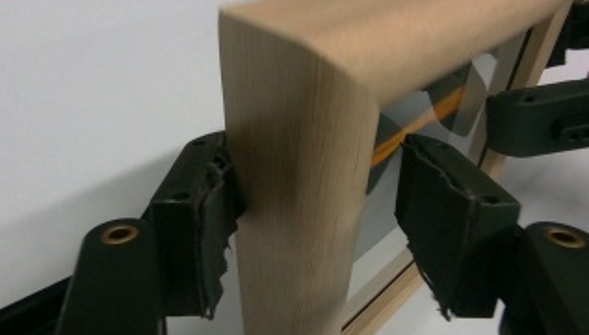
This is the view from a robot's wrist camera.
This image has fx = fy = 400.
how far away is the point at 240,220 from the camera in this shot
~9.7 centimetres
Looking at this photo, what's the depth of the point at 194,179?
~7.7 centimetres
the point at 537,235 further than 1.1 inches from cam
Yes
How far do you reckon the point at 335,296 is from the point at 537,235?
~4.3 centimetres
